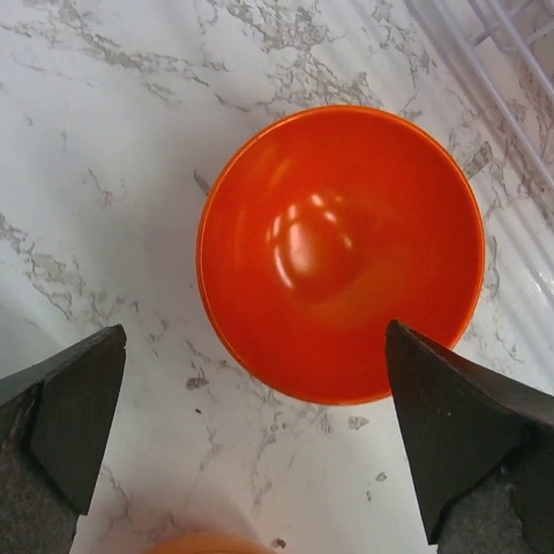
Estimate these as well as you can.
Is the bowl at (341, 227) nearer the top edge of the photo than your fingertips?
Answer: yes
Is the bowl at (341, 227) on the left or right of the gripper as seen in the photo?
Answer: right
